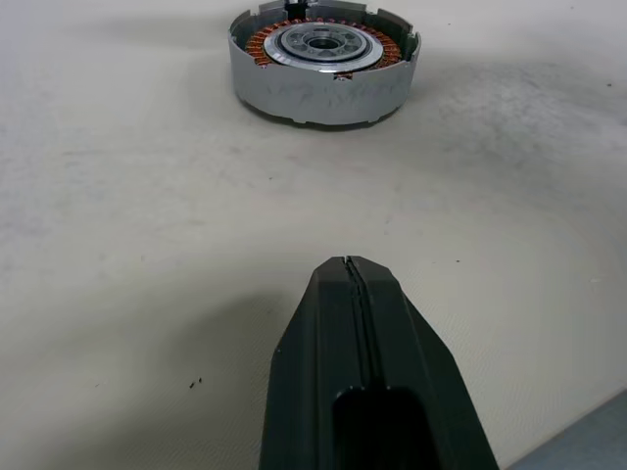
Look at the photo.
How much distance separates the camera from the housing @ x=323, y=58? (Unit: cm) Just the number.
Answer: 18.0
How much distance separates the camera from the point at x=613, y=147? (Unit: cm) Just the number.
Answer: 18.2
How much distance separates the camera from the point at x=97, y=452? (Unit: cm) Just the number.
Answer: 8.9
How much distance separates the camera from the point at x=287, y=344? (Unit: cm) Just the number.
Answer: 7.4
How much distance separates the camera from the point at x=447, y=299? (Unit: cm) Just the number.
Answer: 12.2
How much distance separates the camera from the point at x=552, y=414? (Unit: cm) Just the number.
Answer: 10.0
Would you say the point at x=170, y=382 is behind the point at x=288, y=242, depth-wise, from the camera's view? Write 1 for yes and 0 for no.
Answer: 0
